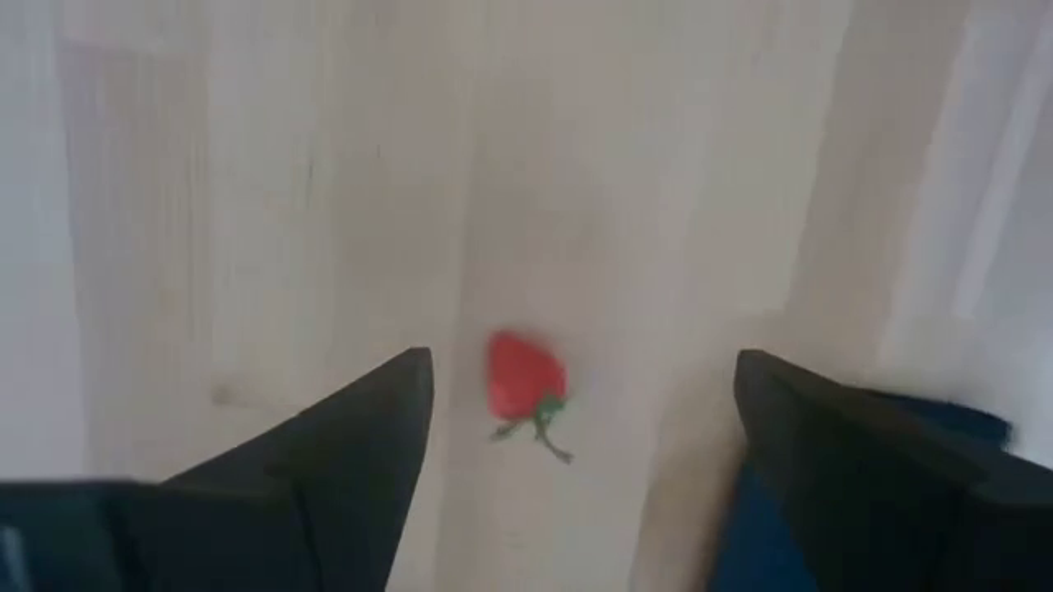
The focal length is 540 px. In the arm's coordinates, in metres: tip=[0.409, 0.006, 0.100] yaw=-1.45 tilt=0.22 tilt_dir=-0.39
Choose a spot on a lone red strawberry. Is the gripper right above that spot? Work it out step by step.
Lone red strawberry: pixel (522, 377)
Going straight down, the gripper lands at: (520, 296)
Gap right in the picture: about -0.001 m
Gap up in the picture: about -0.026 m
Picture right, in the arm's axes = (cos(yaw), sin(yaw)) = (cos(-1.45), sin(-1.45)) = (0.121, -0.993)
Picture up, in the arm's axes = (-sin(yaw), cos(yaw)) = (0.993, 0.121)
Move = gap right * picture right + gap up * picture up = -0.001 * (0.121, -0.993) + (-0.026) * (0.993, 0.121) = (-0.026, -0.002) m
Target = tip + move = (0.409, 0.006) + (-0.026, -0.002) = (0.383, 0.004) m
Distance to move = sqrt((-0.026)^2 + (-0.002)^2) = 0.026 m
Lined up (within 0.02 m)? 0.026 >= 0.02, so no
